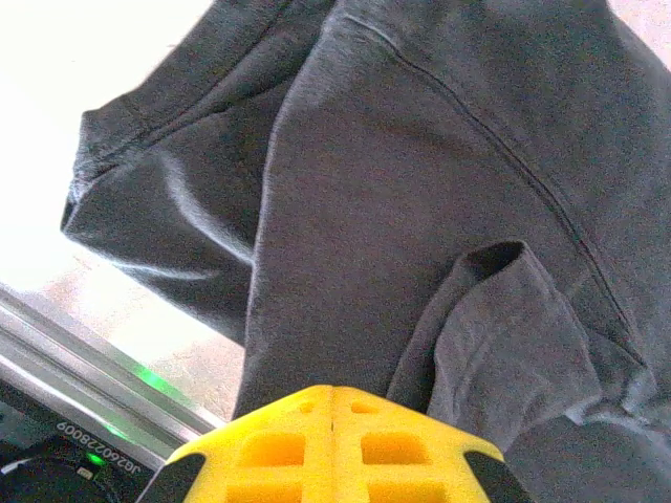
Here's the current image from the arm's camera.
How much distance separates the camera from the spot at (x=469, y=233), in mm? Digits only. 194
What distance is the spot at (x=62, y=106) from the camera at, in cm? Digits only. 18.3
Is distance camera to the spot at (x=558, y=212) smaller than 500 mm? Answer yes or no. Yes.
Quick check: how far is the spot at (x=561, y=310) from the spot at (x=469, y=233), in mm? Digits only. 58
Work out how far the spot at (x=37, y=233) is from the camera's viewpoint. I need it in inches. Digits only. 7.6
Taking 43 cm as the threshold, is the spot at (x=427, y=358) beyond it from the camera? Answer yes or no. No.
